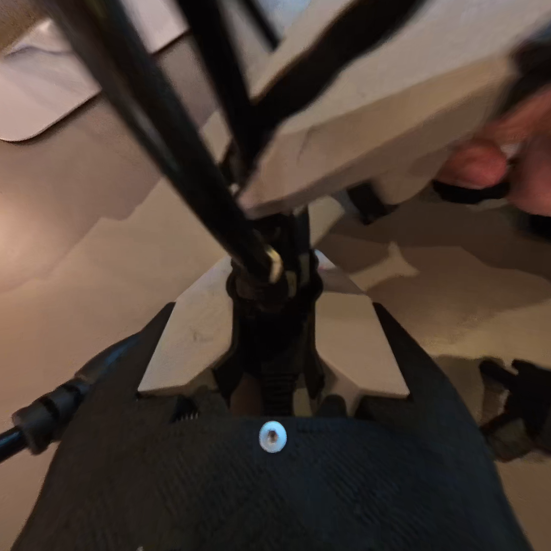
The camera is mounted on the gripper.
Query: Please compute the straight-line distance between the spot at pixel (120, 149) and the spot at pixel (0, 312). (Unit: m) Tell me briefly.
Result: Roughly 0.138 metres.
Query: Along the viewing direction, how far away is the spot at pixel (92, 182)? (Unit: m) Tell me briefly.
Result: Around 0.172 metres.
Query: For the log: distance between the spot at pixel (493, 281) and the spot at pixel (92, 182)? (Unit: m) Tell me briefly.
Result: Estimated: 0.285 metres.
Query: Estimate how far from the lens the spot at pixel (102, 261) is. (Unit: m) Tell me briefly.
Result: Roughly 0.158 metres from the viewpoint.
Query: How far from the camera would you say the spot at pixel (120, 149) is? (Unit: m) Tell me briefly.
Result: The spot at pixel (120, 149) sits about 0.178 metres away.
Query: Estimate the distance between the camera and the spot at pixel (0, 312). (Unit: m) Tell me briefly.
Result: Depth: 0.151 metres.
